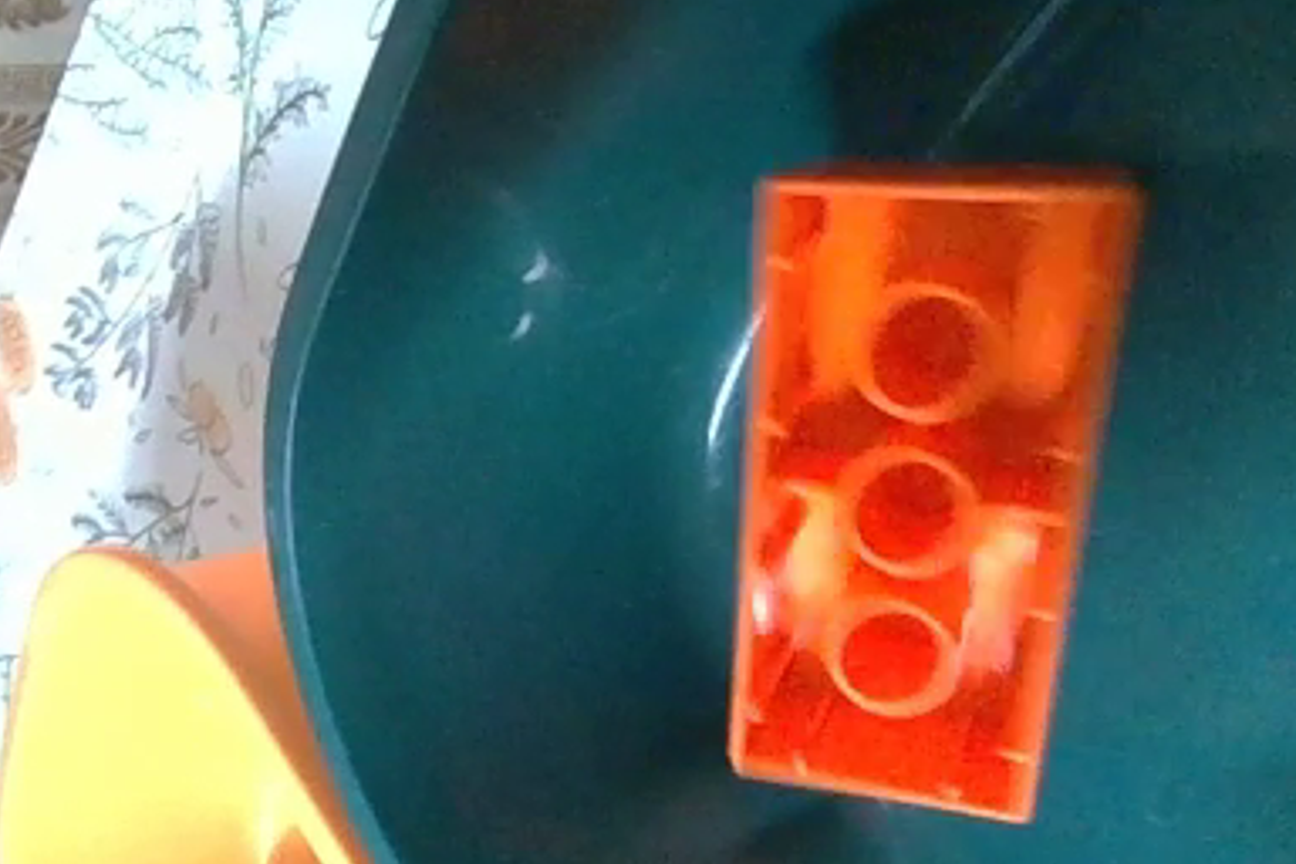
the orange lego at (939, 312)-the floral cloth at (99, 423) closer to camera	The orange lego.
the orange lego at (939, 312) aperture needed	0.03 metres.
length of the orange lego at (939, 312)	0.06 metres.
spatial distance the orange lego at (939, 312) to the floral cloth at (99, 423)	0.26 metres.
